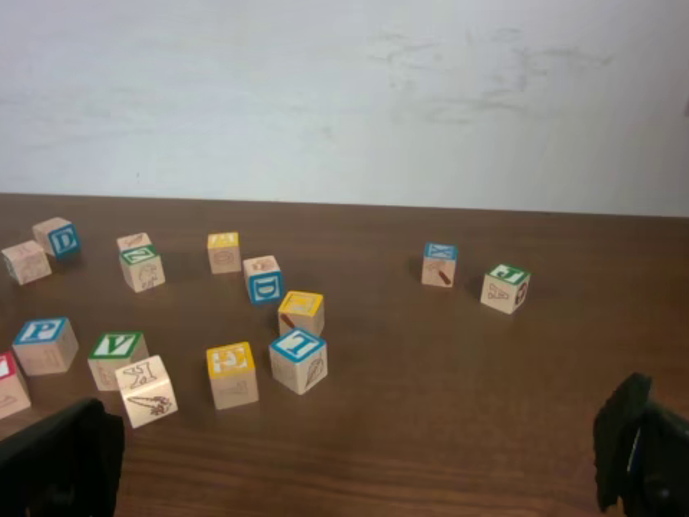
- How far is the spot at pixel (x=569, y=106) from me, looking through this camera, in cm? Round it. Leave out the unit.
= 56
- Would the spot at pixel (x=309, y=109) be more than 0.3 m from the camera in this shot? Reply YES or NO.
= YES
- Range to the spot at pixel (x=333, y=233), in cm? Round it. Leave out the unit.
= 57
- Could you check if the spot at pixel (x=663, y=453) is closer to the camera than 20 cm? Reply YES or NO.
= YES
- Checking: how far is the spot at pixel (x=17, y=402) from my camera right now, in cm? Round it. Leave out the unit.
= 32
